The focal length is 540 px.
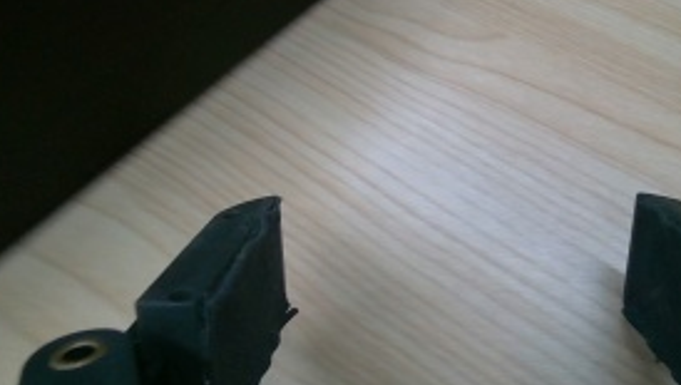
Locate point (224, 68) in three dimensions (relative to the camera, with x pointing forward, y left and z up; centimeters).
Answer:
(15.4, 3.1, 3.4)

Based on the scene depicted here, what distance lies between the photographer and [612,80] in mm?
126

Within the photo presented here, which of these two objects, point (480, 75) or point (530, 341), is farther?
point (480, 75)

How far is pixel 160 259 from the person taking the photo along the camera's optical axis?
0.130m

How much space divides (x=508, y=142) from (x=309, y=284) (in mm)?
56

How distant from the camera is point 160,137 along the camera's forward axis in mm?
150

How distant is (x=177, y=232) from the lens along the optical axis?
133mm

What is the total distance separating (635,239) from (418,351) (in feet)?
0.151

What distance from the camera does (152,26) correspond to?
132 millimetres

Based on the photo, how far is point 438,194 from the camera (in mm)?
121

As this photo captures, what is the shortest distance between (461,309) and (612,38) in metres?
0.083

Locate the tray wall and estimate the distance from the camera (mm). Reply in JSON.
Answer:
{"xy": [70, 43], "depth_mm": 121}

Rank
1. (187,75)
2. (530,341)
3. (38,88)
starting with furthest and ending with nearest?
1. (187,75)
2. (38,88)
3. (530,341)

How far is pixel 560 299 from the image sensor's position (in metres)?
0.103

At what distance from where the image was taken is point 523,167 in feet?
0.393

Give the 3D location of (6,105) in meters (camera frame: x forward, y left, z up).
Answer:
(0.120, 0.068, 0.018)

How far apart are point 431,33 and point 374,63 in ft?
0.061

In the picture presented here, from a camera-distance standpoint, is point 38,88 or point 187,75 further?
point 187,75
